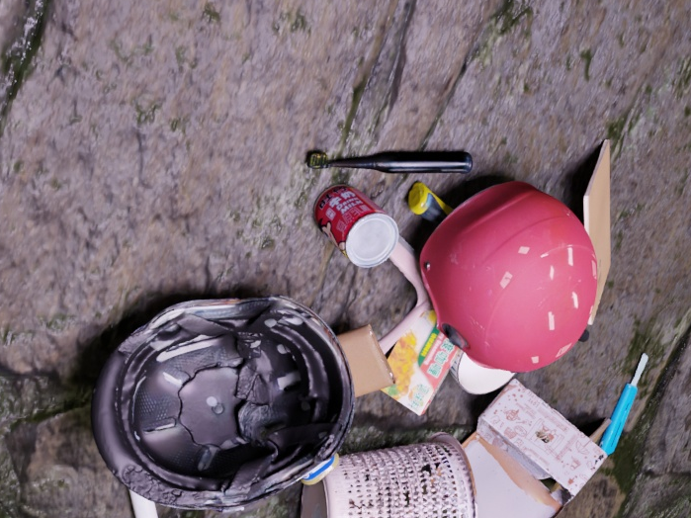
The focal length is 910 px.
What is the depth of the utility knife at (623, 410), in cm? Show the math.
Edges: (647, 355), (604, 452)
Real span across the view: about 18.2 cm
Apparent span = sqrt((647 - 604)^2 + (452 - 355)^2) = 106 px
Depth = focal length * real span / apparent span = 910 * 18.2 / 106 = 156.2 cm
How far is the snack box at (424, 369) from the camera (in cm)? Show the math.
Edges: (434, 312), (386, 395)
Real span across the view: about 12.6 cm
Apparent span = sqrt((434 - 386)^2 + (395 - 312)^2) = 96 px
Depth = focal length * real span / apparent span = 910 * 12.6 / 96 = 119.4 cm
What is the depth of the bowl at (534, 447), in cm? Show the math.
Edges: (497, 435), (572, 435)
Real span across the view: about 11.8 cm
Apparent span = 572 - 497 = 75 px
Depth = focal length * real span / apparent span = 910 * 11.8 / 75 = 143.2 cm
